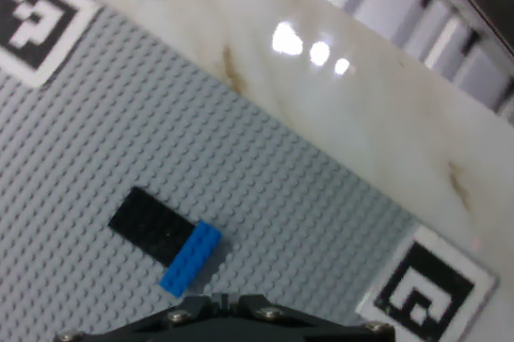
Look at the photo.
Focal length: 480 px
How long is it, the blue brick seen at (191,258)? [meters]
0.049m.
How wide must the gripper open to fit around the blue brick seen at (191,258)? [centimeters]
About 1.7cm, judging by the image.
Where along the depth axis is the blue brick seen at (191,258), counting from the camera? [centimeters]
Maybe 30.5cm.
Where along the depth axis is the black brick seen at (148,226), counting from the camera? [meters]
That's 0.309m.
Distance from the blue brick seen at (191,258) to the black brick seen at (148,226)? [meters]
The distance is about 0.034m.
